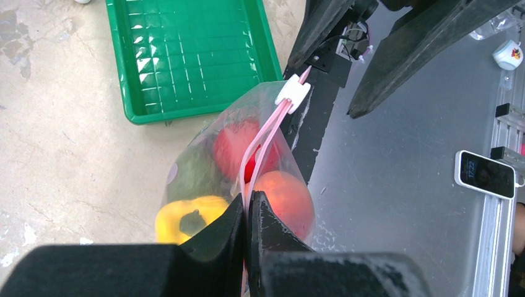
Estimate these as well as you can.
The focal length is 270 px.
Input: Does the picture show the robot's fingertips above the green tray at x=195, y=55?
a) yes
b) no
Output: b)
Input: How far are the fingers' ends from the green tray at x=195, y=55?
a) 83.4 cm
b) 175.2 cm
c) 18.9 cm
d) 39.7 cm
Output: d)
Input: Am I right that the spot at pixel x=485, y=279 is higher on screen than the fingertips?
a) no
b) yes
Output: a)
